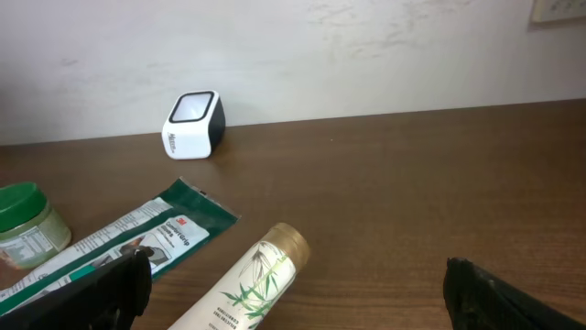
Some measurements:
the jar separation from fingertips (m): 0.38
